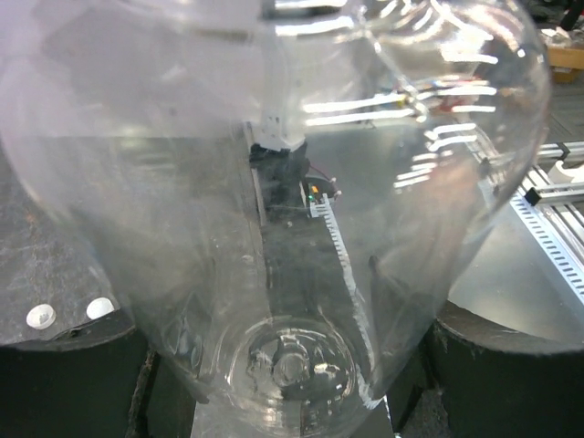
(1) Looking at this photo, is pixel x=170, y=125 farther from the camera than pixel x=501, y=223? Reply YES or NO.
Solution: NO.
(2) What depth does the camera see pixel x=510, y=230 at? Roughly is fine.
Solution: 0.64 m.
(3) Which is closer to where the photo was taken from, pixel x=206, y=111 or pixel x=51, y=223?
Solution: Pixel x=206, y=111.
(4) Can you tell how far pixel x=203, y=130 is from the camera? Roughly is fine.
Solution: 0.44 m.
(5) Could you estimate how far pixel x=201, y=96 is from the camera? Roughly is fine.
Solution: 0.44 m.
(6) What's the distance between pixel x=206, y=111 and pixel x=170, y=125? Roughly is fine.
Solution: 0.05 m.
